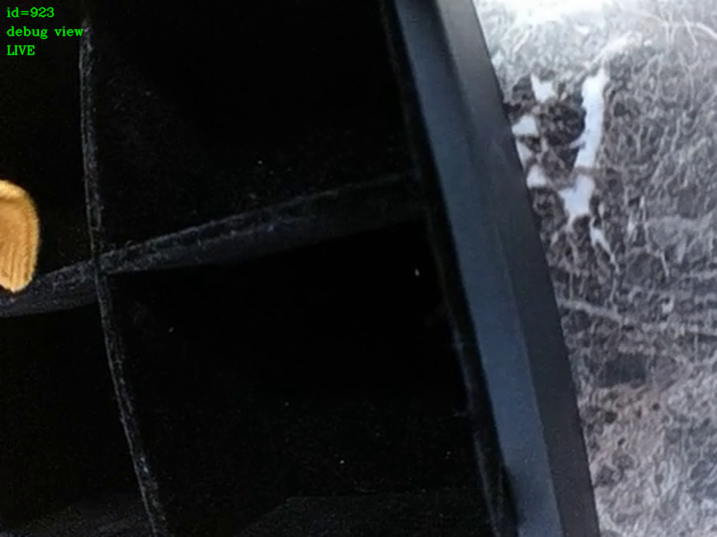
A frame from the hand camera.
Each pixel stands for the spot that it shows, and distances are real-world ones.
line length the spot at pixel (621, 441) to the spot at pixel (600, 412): 0.01 metres
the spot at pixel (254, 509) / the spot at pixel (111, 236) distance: 0.08 metres
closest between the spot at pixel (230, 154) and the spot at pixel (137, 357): The spot at pixel (137, 357)
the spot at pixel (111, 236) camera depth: 0.11 metres
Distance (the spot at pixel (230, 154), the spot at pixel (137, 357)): 0.06 metres
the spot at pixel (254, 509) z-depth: 0.13 metres
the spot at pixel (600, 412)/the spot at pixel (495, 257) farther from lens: The spot at pixel (600, 412)
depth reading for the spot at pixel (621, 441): 0.12 metres
